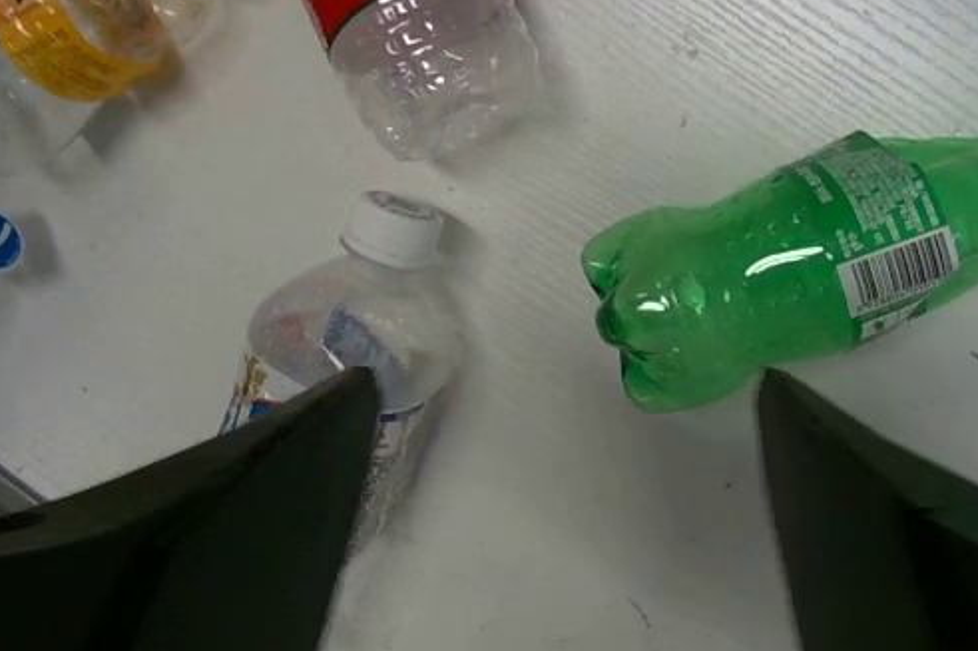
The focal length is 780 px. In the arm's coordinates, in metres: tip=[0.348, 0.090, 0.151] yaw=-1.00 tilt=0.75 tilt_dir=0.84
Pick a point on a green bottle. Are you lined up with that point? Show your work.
Green bottle: at (839, 263)
Where the gripper would land if lowered vertically: (641, 316)
Gap right in the image ≈ 0.053 m
Gap up in the image ≈ 0.017 m
Image right, in the arm's axes = (cos(yaw), sin(yaw)) = (cos(-1.00), sin(-1.00)) = (0.540, -0.841)
Image up, in the arm's axes = (-sin(yaw), cos(yaw)) = (0.841, 0.540)
Move = gap right × image right + gap up × image up = 0.053 × (0.540, -0.841) + 0.017 × (0.841, 0.540) = (0.043, -0.035) m
Target = tip + move = (0.348, 0.090) + (0.043, -0.035) = (0.391, 0.055) m
Distance to move = √(0.043² + (-0.035)²) = 0.055 m
Lined up (within 0.02 m)? 0.055 ≥ 0.02, so no
